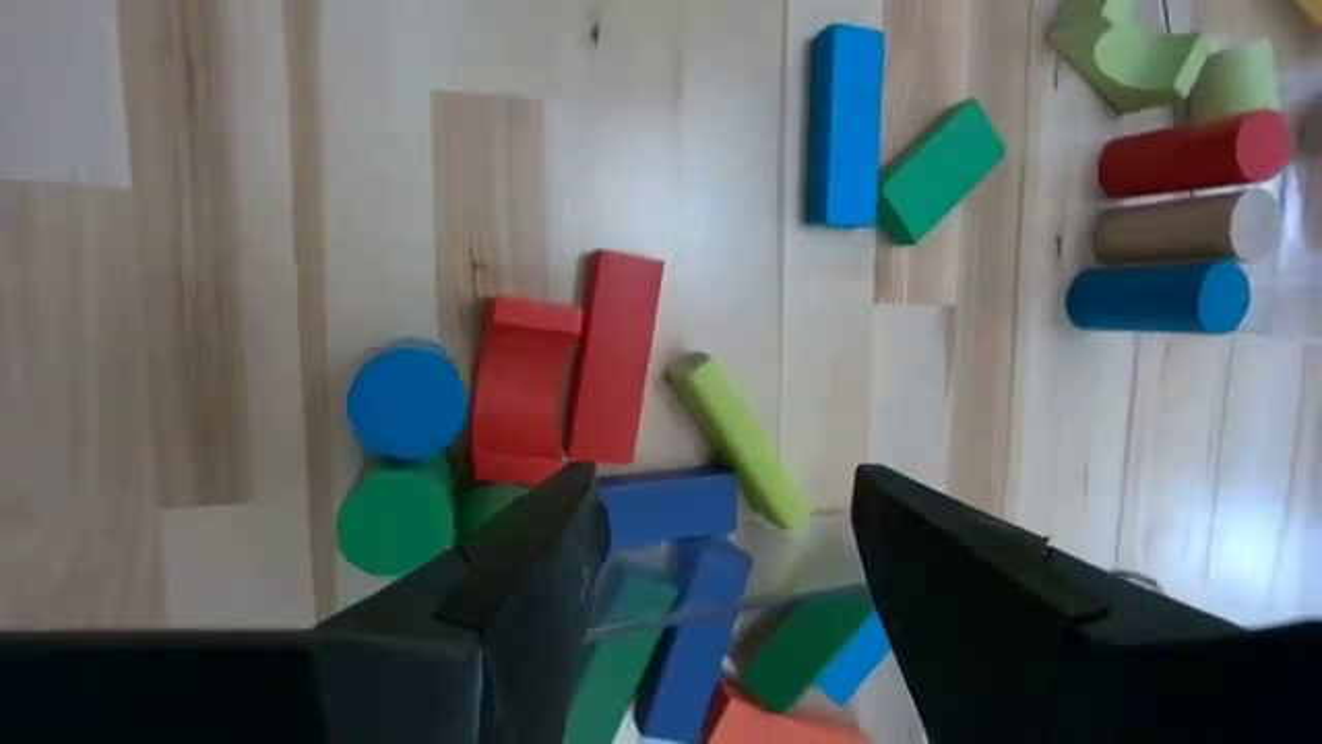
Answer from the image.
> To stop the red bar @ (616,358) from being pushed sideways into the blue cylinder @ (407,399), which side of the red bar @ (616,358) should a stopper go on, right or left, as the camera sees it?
left
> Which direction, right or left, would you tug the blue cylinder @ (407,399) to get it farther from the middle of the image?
left
